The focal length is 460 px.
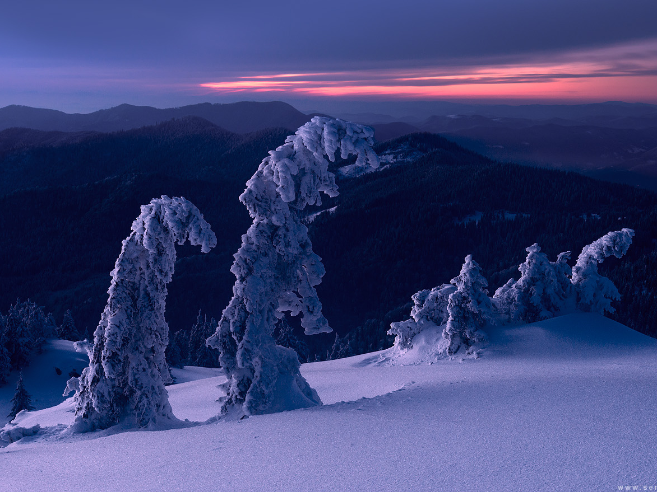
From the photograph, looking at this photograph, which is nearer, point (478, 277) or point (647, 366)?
point (647, 366)

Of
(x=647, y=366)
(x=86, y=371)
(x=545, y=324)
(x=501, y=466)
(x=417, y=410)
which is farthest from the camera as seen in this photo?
(x=545, y=324)

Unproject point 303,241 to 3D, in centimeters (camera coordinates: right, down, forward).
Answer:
(-85, -16, 1584)

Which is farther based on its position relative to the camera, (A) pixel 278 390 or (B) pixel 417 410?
(A) pixel 278 390

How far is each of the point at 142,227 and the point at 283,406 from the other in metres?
7.11

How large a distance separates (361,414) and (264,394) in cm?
464

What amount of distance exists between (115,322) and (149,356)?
170cm

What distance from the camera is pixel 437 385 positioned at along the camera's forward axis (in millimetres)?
13408

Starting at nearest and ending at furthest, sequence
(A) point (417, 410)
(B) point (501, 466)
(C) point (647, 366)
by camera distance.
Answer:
(B) point (501, 466) → (A) point (417, 410) → (C) point (647, 366)

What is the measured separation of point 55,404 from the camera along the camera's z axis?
1764 inches

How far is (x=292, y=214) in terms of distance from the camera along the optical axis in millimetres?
15753

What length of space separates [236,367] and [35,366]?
46611 millimetres

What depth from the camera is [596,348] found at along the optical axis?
59.9ft

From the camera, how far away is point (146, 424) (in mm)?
15093

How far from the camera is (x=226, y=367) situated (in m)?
15.2

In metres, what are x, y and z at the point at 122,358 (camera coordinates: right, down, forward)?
(-6.78, 3.71, 15.45)

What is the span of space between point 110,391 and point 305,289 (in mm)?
7055

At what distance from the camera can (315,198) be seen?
1548 centimetres

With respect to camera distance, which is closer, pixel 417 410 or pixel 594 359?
pixel 417 410

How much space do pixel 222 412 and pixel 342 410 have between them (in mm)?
5358

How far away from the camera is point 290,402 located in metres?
14.5

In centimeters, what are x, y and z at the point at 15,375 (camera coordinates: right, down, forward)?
(-3230, 1338, 4899)

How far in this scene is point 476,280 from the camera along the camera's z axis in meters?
22.3
